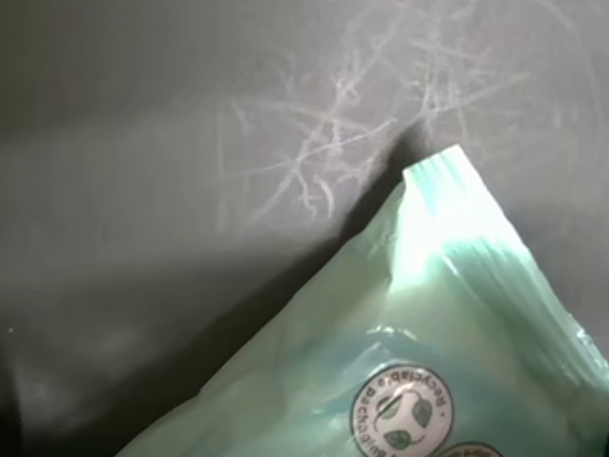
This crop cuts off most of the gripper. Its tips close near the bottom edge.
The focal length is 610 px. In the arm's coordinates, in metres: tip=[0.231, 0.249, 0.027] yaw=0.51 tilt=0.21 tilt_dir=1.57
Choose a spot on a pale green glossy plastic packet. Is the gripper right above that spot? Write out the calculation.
Pale green glossy plastic packet: pixel (388, 441)
Going straight down, the gripper lands at: (290, 444)
Offset right in the image ≈ 0.012 m
Offset up in the image ≈ 0.008 m
Image right, in the arm's axes = (cos(yaw), sin(yaw)) = (cos(0.51), sin(0.51)) = (0.873, 0.488)
Image up, in the arm's axes = (-sin(yaw), cos(yaw)) = (-0.488, 0.873)
Move = offset right × image right + offset up × image up = 0.012 × (0.873, 0.488) + 0.008 × (-0.488, 0.873) = (0.007, 0.013) m
Goal = tip + move = (0.231, 0.249) + (0.007, 0.013) = (0.238, 0.262) m
Length of the move = √(0.007² + 0.013²) = 0.015 m
Lined up (within 0.02 m)? 0.015 < 0.02, so yes
